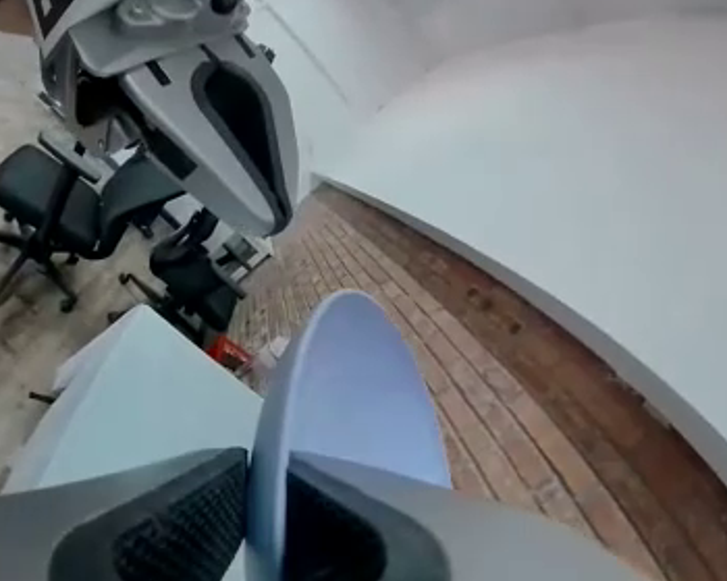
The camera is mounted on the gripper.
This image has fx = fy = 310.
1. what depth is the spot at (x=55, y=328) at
around 39.8 inches
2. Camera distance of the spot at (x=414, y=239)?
around 57.1 inches
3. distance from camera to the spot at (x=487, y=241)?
around 36.6 inches
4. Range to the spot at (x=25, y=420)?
around 26.1 inches
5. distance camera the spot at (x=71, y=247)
around 36.4 inches
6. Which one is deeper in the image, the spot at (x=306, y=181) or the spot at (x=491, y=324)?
the spot at (x=306, y=181)
